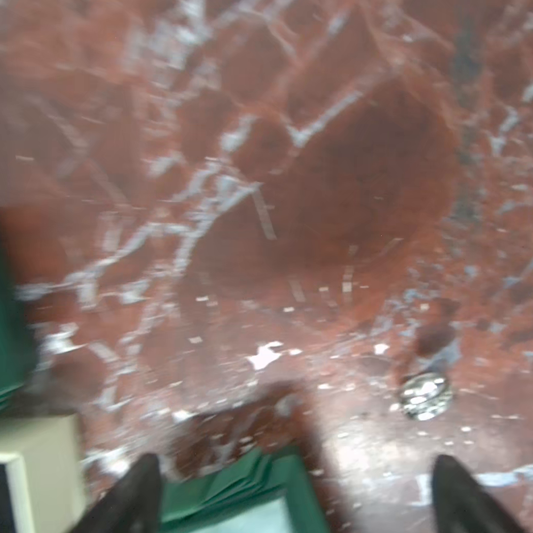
tool tip to the small white box at [34, 445]	135 millimeters
